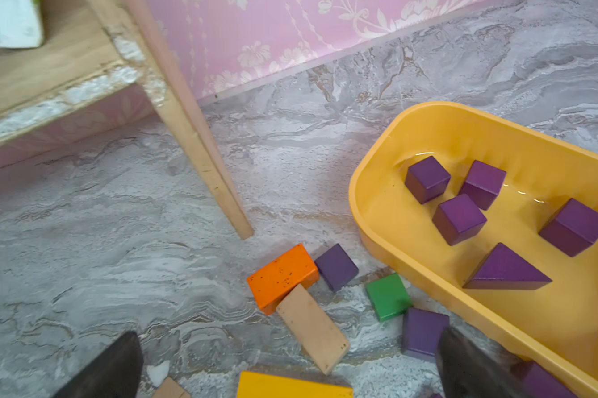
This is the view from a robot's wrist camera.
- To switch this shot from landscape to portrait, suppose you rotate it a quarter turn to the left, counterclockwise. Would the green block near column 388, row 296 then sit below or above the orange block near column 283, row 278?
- above
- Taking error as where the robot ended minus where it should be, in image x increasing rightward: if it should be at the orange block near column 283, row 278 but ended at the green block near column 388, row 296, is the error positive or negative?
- positive
